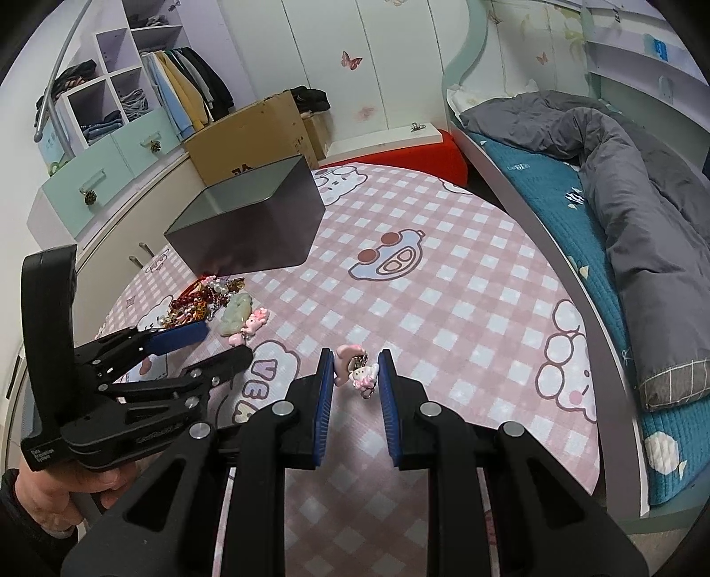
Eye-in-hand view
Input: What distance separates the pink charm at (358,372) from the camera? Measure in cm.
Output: 12.1
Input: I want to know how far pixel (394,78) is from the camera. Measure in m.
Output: 1.221
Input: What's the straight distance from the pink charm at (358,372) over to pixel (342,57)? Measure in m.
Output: 1.685
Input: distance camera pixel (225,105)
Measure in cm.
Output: 117.1
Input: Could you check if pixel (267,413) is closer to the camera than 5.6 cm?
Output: no
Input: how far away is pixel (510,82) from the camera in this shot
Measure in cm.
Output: 109.1
